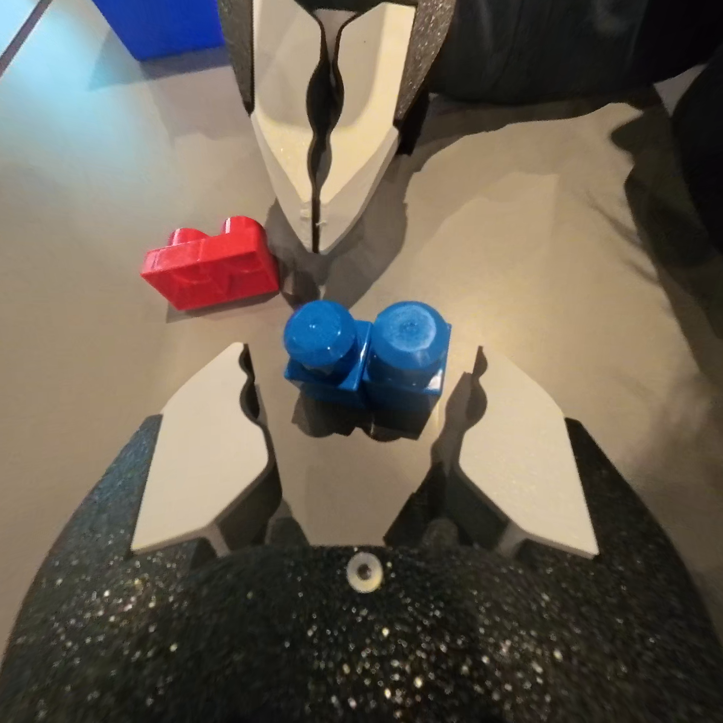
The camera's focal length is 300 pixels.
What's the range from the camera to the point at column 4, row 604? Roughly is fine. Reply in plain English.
Approximately 14 centimeters.
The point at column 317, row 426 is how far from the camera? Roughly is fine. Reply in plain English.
Approximately 15 centimeters.
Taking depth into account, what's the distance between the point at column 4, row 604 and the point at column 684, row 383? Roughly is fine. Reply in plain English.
Best guess: 33 centimeters.
